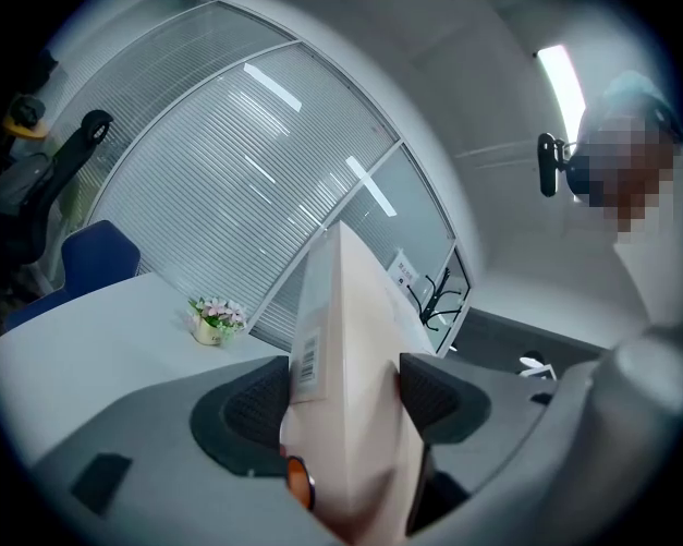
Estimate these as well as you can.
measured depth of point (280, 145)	67.4 cm
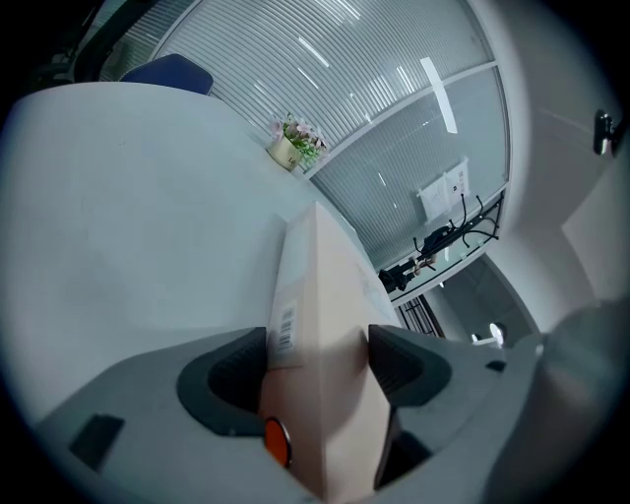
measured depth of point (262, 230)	17.8 cm
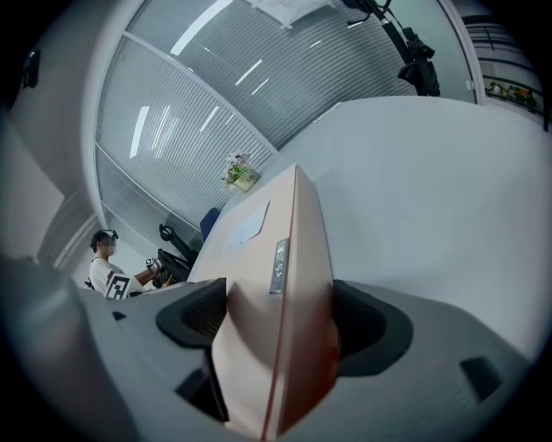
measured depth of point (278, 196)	12.7 cm
